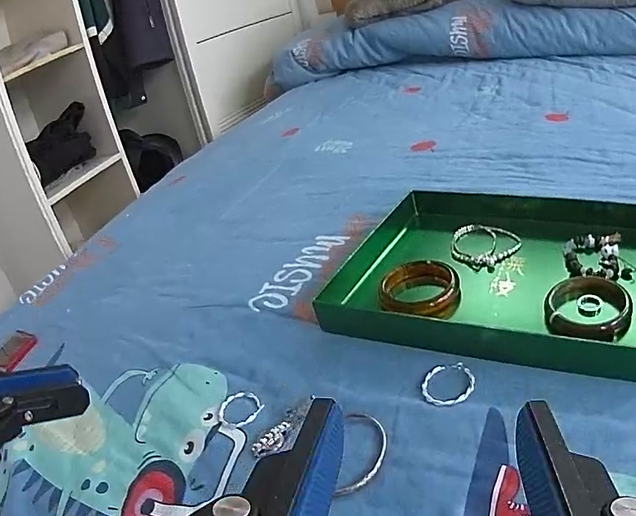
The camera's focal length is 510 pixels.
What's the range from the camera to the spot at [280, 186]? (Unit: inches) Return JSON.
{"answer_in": 32.4}

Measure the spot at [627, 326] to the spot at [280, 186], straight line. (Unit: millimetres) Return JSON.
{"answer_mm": 589}

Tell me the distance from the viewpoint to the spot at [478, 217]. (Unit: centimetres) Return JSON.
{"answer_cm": 55.1}

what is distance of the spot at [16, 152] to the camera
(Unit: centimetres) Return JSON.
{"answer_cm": 111.8}

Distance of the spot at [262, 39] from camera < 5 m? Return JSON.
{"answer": true}

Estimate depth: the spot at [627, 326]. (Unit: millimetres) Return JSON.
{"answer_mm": 351}

